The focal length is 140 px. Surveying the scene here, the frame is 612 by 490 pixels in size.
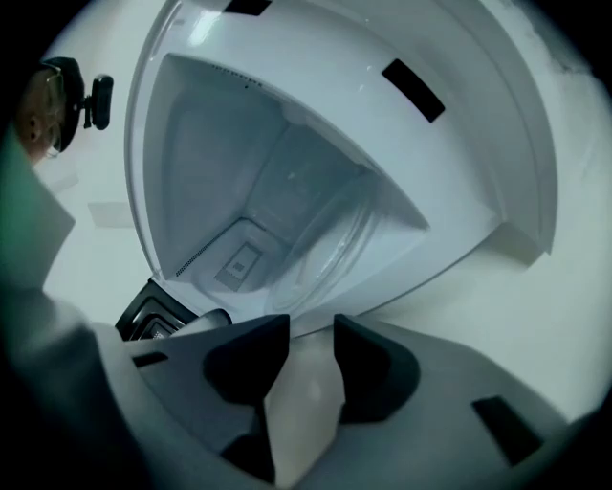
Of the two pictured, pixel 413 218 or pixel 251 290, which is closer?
pixel 413 218

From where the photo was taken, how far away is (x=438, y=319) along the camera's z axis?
67 mm

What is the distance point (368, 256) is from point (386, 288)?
0.025 m

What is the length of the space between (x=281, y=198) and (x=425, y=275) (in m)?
0.334

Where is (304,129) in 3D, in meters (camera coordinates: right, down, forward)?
(-0.014, -0.226, 0.243)

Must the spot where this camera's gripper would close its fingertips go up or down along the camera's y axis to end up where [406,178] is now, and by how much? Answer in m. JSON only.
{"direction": "up", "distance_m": 0.079}

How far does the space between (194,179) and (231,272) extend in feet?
0.704

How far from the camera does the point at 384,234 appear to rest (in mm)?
88

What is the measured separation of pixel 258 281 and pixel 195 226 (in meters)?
0.176

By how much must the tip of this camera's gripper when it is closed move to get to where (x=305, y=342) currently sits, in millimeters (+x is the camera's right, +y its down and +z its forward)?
(-1, 73, 57)

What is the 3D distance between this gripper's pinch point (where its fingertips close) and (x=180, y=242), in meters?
0.208

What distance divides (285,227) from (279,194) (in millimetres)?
91

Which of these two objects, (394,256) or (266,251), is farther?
(266,251)

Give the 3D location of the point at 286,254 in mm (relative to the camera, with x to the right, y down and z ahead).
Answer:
(-69, 28, 390)

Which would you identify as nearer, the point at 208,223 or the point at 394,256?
the point at 394,256

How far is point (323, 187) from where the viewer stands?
0.311 m

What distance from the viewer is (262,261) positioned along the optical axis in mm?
360

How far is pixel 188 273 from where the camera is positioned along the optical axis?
0.210 meters

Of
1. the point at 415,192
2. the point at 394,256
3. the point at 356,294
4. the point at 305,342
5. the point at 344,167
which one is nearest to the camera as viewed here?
the point at 415,192

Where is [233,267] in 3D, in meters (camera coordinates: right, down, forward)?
(-0.177, 0.054, 0.304)

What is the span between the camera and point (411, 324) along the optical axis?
8.0cm

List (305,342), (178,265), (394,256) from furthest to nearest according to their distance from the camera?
(178,265) > (305,342) > (394,256)

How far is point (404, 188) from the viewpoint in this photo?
2.01 inches

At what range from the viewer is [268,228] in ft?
1.311

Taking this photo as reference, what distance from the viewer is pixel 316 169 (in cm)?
29.1

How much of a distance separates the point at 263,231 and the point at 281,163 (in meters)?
0.189

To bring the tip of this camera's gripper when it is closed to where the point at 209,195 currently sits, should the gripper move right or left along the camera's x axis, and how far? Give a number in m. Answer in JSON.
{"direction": "left", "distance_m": 0.150}
